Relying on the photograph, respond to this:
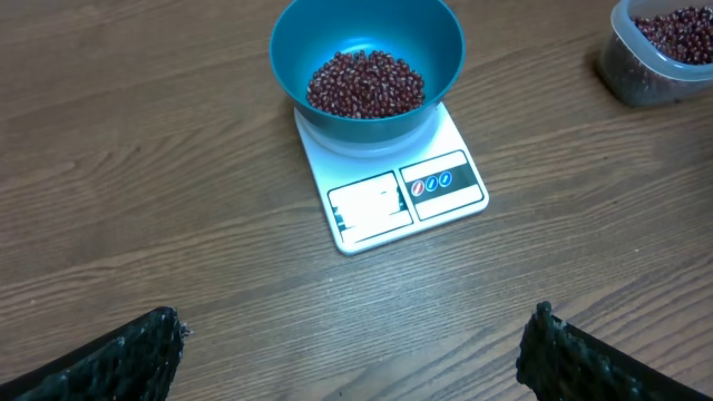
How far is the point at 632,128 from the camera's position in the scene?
0.391 meters

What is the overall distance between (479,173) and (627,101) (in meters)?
0.192

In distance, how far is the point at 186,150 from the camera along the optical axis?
38.8 cm

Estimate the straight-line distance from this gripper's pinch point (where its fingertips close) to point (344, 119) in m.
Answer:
0.206

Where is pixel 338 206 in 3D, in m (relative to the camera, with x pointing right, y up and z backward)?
(-0.018, -0.005, -0.338)

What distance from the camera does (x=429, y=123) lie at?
36.3cm

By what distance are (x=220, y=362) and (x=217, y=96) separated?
0.937 ft

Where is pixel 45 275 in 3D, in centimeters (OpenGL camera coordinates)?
(-29.3, -7.0, -33.5)

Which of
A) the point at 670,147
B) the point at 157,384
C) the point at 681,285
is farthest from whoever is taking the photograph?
the point at 670,147

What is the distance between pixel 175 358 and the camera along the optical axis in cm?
9.5

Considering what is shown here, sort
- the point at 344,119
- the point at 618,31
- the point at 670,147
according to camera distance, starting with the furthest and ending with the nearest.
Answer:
the point at 670,147, the point at 618,31, the point at 344,119

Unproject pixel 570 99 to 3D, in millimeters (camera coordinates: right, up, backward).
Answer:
(242, 116, -408)

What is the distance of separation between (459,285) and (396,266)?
0.059 metres

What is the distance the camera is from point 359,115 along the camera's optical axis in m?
0.347

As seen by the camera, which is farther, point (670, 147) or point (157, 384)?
point (670, 147)

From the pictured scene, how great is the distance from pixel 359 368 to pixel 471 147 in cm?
24.4

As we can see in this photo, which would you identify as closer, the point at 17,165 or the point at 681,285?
the point at 681,285

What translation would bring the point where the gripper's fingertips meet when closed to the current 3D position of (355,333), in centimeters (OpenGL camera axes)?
(-0.1, -8.0, -21.6)

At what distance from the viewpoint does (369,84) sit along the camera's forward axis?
14.23 inches

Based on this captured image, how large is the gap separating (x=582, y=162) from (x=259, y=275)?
1.134 ft

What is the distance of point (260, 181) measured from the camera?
14.64 inches

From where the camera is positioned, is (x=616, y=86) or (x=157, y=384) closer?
(x=157, y=384)

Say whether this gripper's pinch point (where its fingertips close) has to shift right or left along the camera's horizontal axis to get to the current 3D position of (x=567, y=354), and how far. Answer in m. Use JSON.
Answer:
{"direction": "right", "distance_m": 0.048}

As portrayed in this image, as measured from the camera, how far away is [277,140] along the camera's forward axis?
391 mm

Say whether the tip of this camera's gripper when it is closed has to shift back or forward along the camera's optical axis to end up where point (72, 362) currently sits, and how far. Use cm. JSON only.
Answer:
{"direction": "back", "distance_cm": 3.1}

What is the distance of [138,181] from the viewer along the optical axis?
14.71 inches

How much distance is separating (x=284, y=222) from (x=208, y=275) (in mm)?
84
